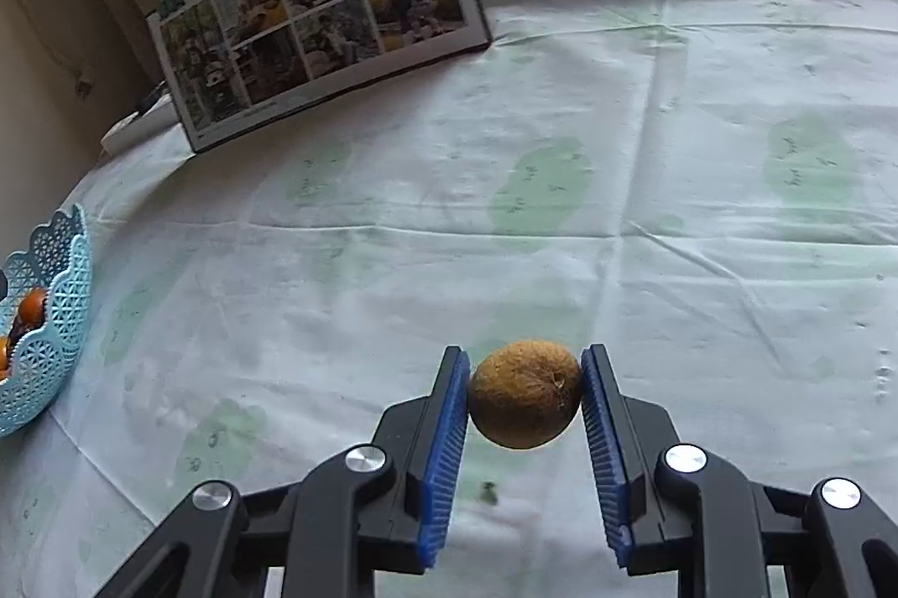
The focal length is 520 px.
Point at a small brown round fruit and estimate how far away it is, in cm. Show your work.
Pixel: (527, 386)
Opposite edges: (524, 340), (524, 449)
Apparent size = 449 - 340 = 109 px
Physical size ≈ 2.5 cm
Distance from the camera = focal length · physical size / apparent size = 520 · 2.5 / 109 = 11.9 cm
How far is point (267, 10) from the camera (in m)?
0.352
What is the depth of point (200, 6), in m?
0.345
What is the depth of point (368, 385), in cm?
18.1
